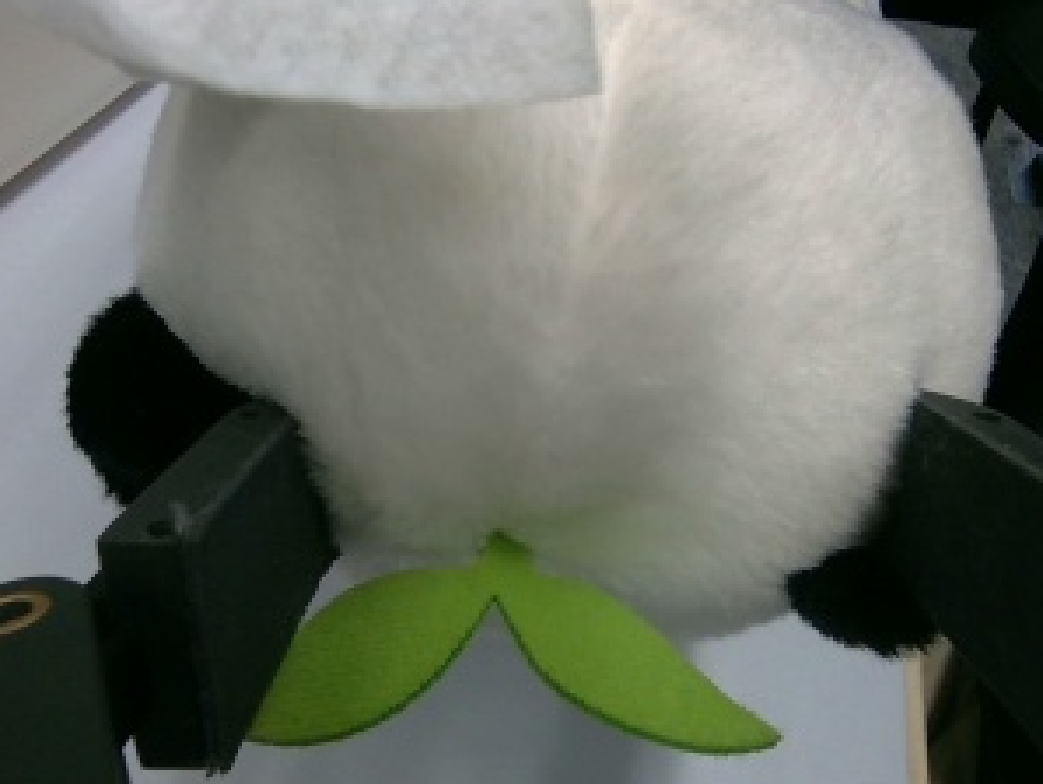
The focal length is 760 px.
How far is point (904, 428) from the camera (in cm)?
9.1
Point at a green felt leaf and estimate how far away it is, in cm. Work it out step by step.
Pixel: (376, 645)
Edges: (277, 744), (450, 571)
Size in pixels = √((450 - 277)² + (744 - 571)²) = 245 px
Real size ≈ 2.5 cm
Distance = focal length × real size / size in pixels = 760 × 2.5 / 245 = 7.8 cm
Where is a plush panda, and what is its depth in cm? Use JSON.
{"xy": [572, 243], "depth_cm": 7.6}
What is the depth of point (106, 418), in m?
0.10
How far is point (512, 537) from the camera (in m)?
0.09
